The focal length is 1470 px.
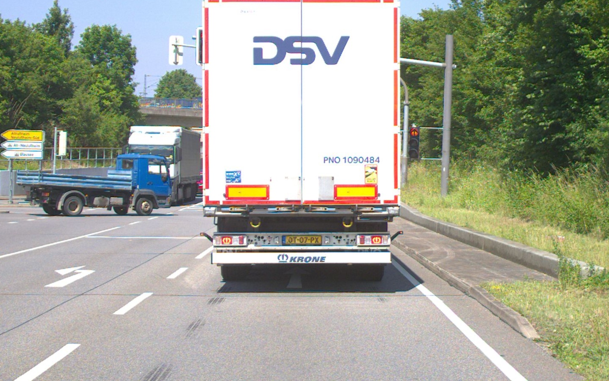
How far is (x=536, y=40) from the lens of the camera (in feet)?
152

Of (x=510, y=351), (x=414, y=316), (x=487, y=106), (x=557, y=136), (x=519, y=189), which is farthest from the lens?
(x=487, y=106)

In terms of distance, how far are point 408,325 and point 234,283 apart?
6070mm

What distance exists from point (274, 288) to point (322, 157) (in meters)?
2.11

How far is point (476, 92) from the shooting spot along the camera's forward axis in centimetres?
5816

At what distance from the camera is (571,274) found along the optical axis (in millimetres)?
18489

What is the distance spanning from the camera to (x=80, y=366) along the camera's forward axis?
456 inches

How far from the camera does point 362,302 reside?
17.8 metres

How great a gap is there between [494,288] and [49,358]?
7.82 meters

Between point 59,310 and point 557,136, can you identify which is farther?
point 557,136

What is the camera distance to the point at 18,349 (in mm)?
12612

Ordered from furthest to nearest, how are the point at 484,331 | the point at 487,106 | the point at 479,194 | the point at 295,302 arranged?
the point at 487,106
the point at 479,194
the point at 295,302
the point at 484,331

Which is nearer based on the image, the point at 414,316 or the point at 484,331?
the point at 484,331

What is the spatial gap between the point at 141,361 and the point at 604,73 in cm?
2521

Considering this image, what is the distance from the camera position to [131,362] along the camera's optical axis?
39.3 feet

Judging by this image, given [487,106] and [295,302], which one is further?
[487,106]

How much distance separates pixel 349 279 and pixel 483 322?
21.6ft

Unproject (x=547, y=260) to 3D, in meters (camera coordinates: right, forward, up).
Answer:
(3.74, 22.49, -1.07)

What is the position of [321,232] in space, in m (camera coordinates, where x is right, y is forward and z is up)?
(0.24, 20.73, -0.58)

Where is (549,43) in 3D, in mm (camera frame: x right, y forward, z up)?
(6913, 41275, 4131)

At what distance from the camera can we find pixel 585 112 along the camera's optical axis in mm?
36563

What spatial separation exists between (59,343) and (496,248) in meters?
17.3

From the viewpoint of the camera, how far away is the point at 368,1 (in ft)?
61.5
